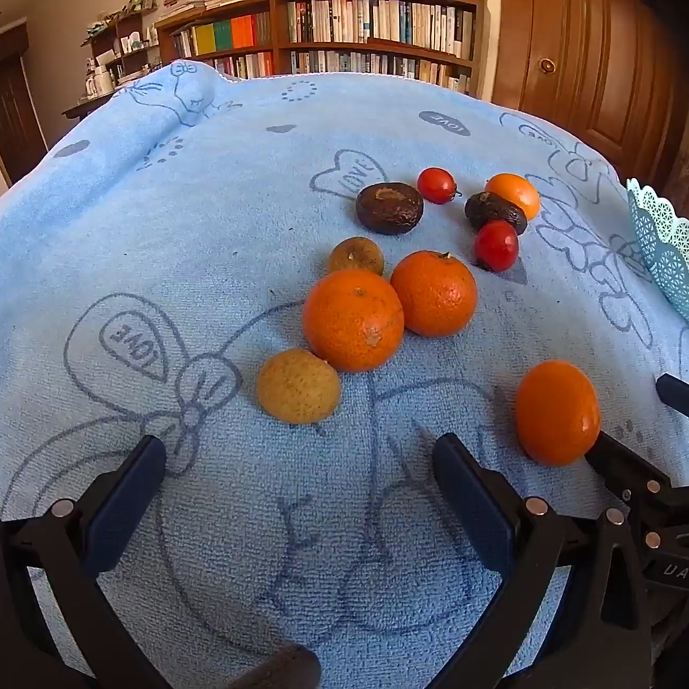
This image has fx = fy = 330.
How wide do my fingers need to spread to hold the yellow-brown round fruit?
2.8 cm.
Which one is closer to the lens, the orange or the yellow-brown round fruit, in this image?
The yellow-brown round fruit.
Using depth, how far is the orange seen at x=515, y=193 from the blue towel seen at x=140, y=264?
24.7 cm.
Quick one: depth of the blue towel?
16.7 cm.
